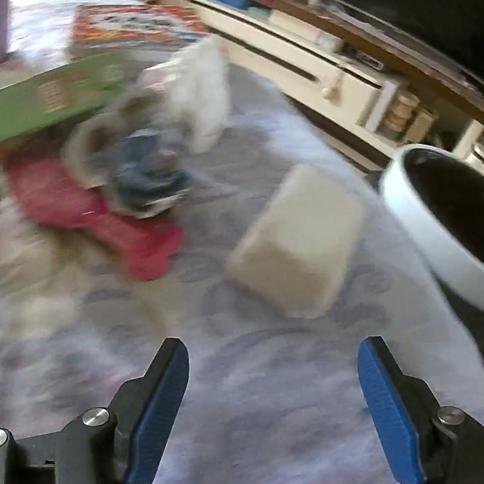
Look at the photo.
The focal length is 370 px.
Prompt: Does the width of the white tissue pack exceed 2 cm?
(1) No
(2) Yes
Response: (2) Yes

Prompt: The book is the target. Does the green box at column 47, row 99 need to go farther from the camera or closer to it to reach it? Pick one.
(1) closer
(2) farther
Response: (2) farther

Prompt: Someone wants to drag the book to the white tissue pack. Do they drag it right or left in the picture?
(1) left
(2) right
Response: (2) right

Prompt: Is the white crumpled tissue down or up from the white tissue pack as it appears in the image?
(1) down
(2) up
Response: (2) up

